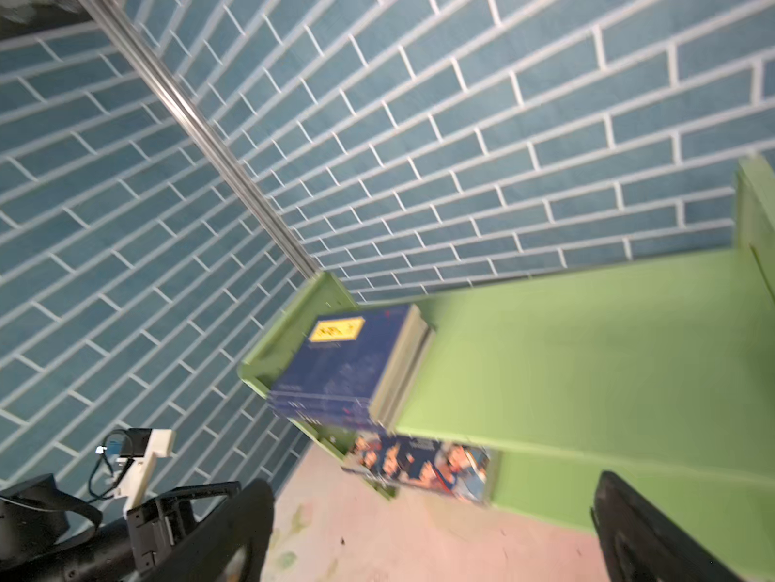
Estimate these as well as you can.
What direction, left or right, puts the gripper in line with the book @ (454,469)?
right
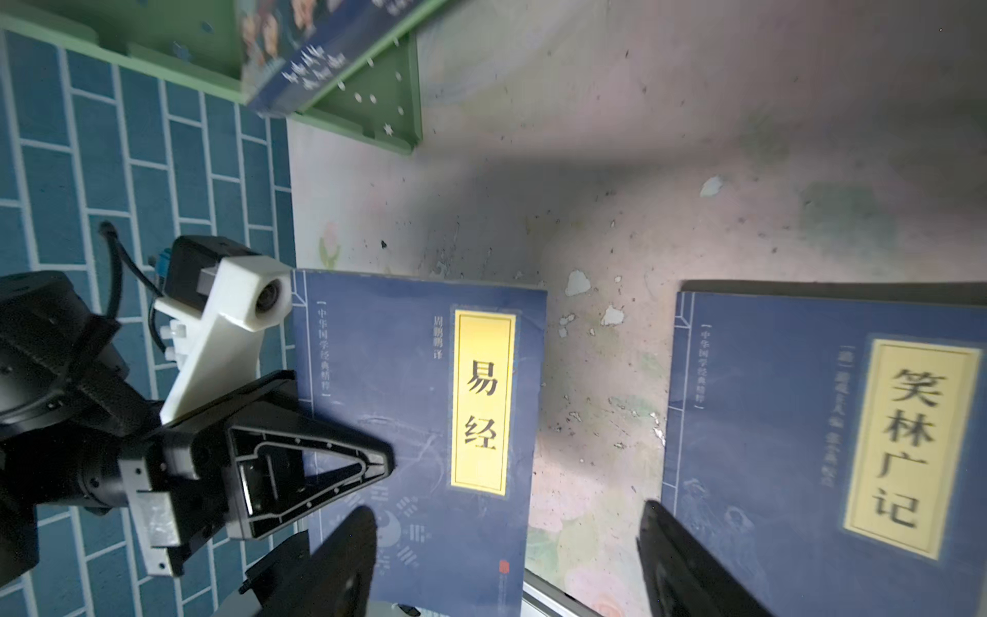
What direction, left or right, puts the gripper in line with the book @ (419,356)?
left
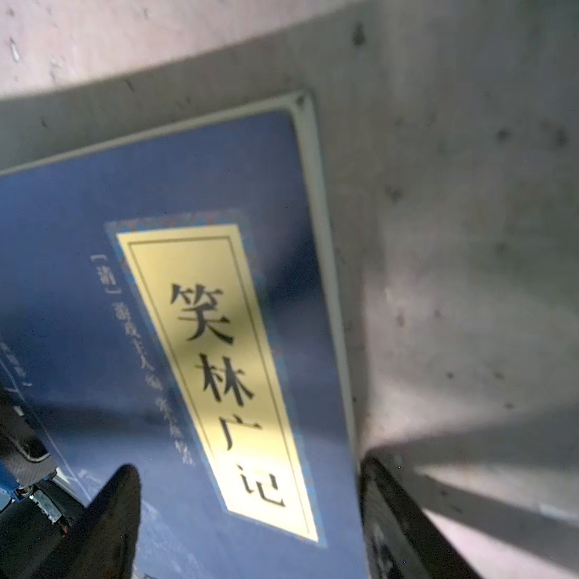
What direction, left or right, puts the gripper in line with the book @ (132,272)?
left
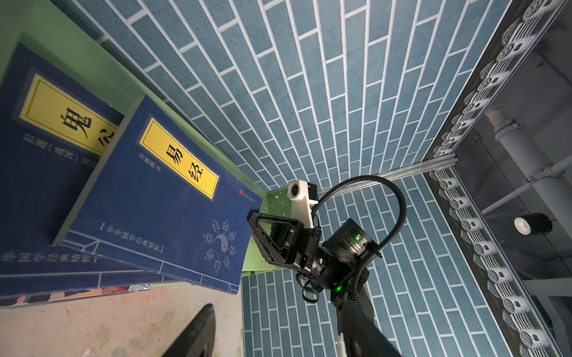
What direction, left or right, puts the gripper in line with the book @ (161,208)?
left
